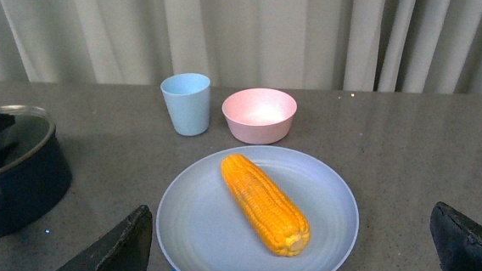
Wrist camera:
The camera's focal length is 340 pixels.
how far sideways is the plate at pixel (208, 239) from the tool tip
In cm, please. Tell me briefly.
Probably 6.9cm to the left.
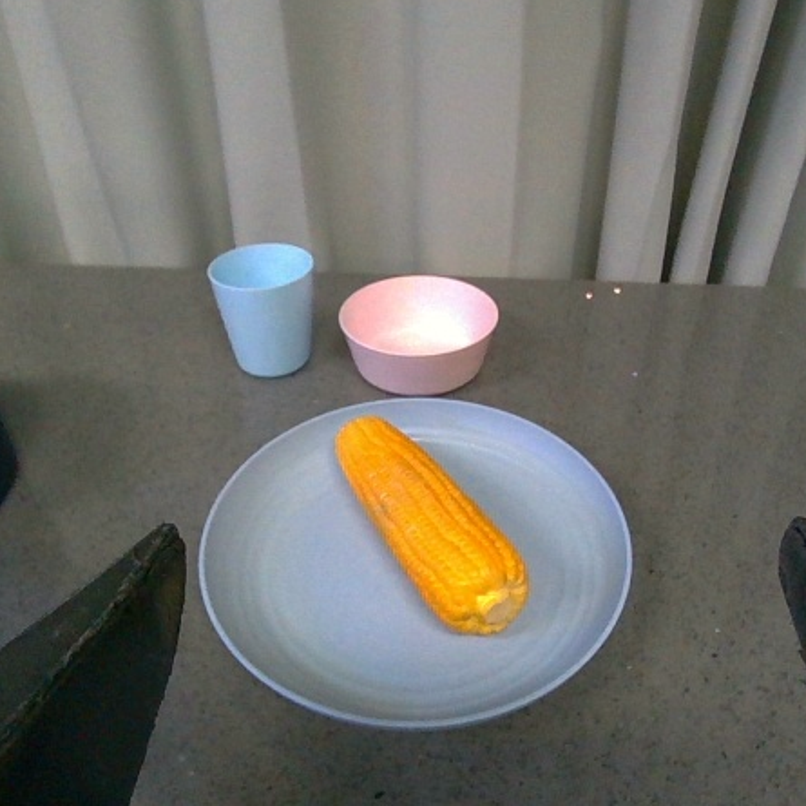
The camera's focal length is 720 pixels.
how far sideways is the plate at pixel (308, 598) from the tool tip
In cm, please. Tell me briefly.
Probably 6.7cm to the left.
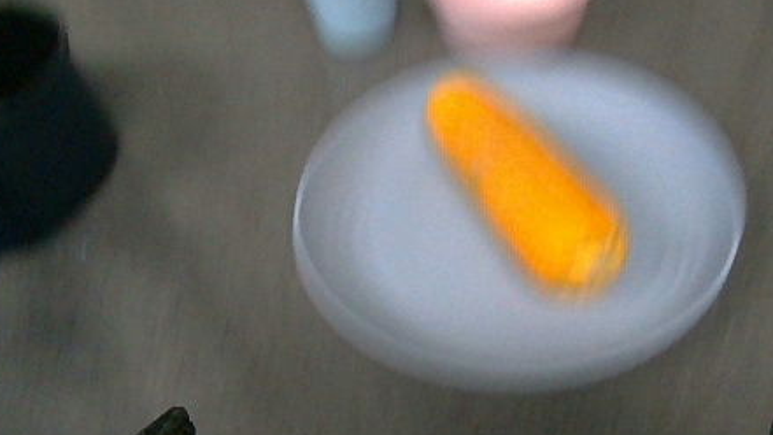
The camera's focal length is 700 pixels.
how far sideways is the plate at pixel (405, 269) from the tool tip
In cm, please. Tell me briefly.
Probably 1.8cm to the left.
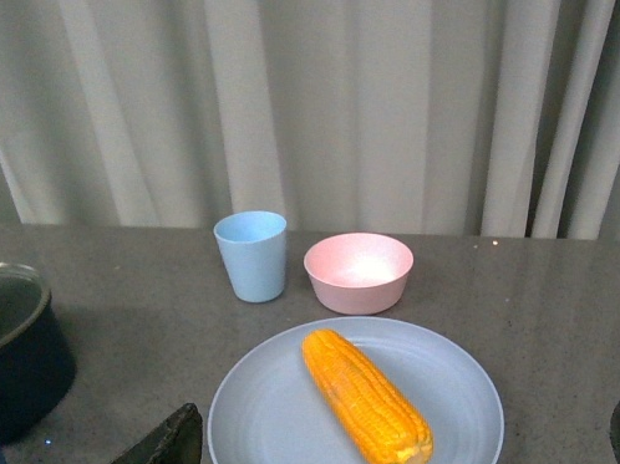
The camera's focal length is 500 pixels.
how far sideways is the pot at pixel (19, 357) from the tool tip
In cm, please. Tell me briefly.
Probably 27.8cm to the left.
